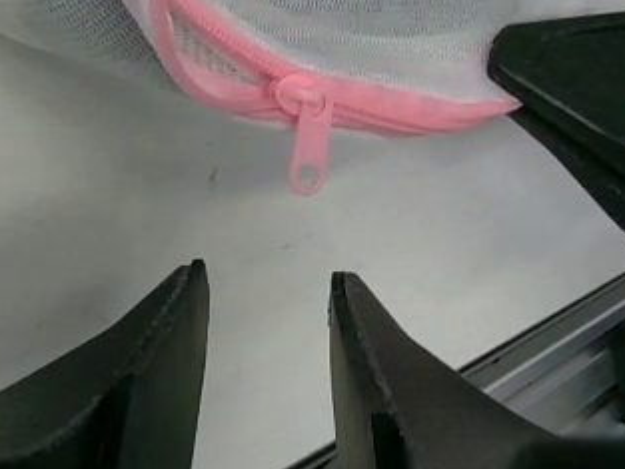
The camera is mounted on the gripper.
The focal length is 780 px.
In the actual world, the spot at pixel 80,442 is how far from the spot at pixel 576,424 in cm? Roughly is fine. approx. 37 cm
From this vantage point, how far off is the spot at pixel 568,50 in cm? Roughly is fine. approx. 18 cm
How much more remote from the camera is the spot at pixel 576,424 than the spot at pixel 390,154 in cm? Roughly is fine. approx. 8 cm
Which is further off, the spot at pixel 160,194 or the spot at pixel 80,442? the spot at pixel 160,194
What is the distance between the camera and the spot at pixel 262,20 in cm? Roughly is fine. approx. 16 cm
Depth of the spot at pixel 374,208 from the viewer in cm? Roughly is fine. approx. 31 cm
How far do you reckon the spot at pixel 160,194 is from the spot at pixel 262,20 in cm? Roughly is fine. approx. 11 cm
